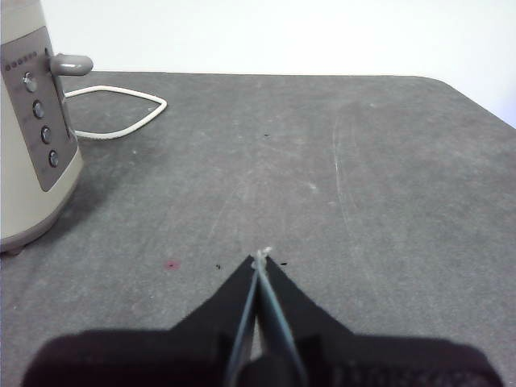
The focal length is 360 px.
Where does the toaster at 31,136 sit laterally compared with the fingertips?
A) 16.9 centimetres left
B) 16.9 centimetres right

A

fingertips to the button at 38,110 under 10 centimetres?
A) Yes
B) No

B

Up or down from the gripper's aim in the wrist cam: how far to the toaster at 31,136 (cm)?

1.4 centimetres up

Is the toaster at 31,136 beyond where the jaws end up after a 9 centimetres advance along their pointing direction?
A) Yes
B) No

A

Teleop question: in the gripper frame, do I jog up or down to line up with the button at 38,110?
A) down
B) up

B

